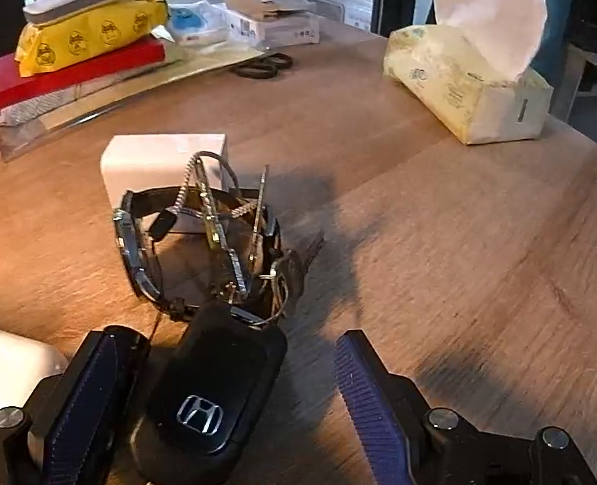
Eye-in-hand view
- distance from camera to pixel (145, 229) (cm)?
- 15.0cm
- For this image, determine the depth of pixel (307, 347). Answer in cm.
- 16.0cm
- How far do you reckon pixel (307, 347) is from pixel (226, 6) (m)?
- 0.352m
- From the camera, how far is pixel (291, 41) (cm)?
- 38.5cm
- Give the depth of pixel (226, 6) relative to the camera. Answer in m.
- 0.363m
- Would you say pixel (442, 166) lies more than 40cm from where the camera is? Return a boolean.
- False
